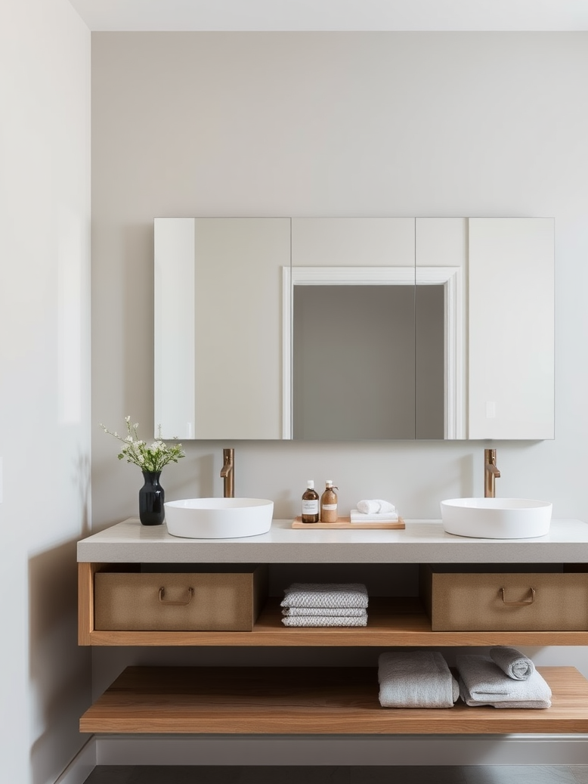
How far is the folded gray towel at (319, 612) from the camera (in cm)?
223.8
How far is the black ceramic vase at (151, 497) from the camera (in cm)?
246.3
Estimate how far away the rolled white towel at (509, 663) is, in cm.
230.9
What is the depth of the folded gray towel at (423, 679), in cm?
224.4
